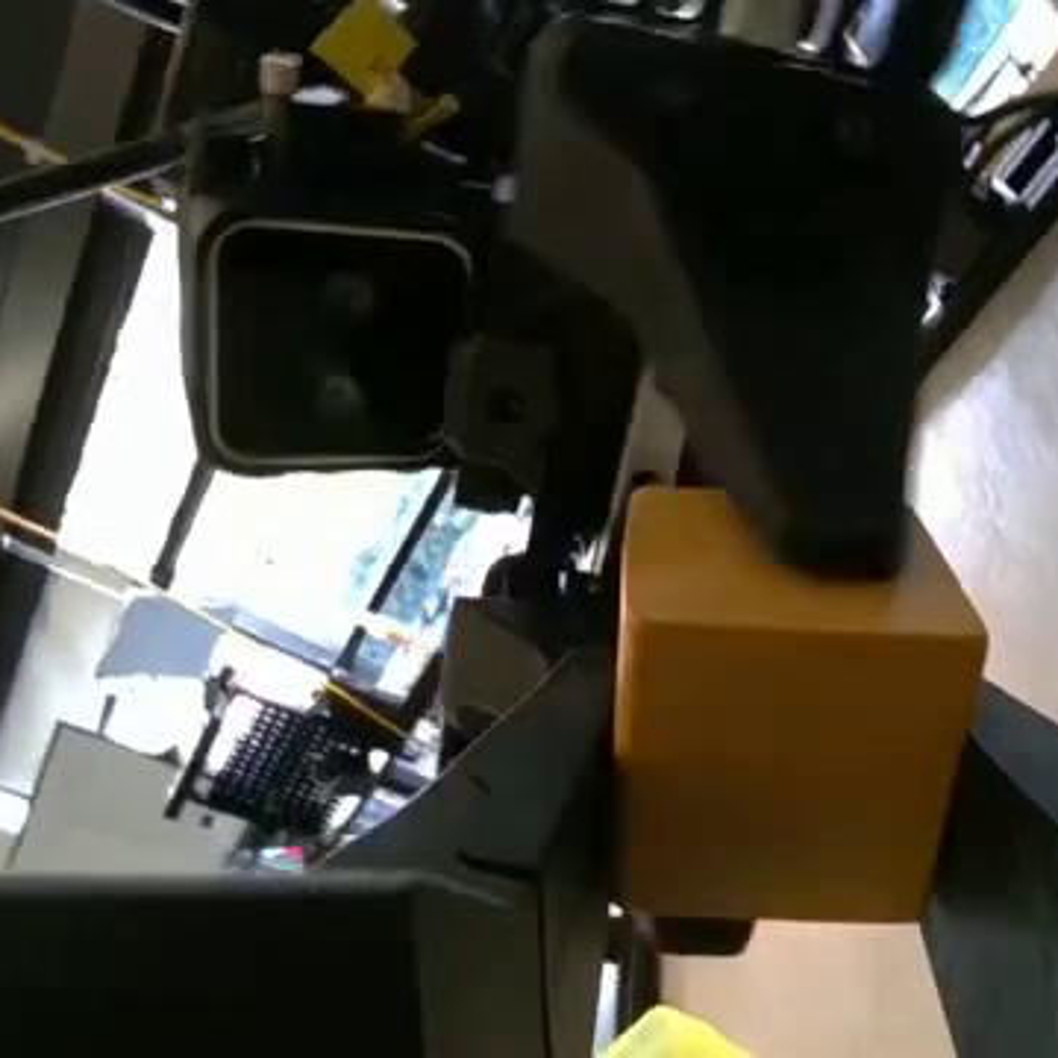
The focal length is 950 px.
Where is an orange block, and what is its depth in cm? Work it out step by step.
Location: (941, 768)
Edge pixels: (614, 698), (972, 719)
Apparent size = sqrt((972 - 614)^2 + (719 - 698)^2) = 359 px
Physical size ≈ 3.0 cm
Distance from the camera = focal length * physical size / apparent size = 950 * 3.0 / 359 = 7.9 cm
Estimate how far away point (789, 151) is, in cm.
12.3
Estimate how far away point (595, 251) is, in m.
0.12
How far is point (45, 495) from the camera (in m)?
3.33
